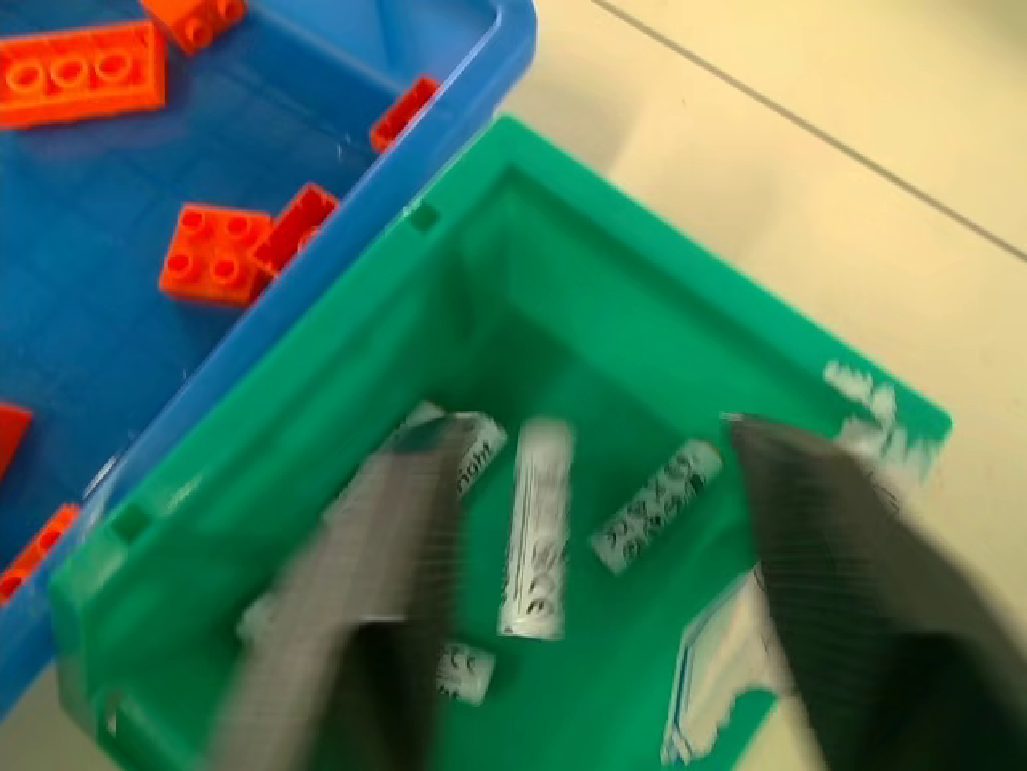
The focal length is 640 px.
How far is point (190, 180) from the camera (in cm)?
22.4
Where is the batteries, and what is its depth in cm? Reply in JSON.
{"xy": [538, 529], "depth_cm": 16.8}
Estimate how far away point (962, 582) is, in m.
0.06
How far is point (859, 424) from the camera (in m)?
0.14
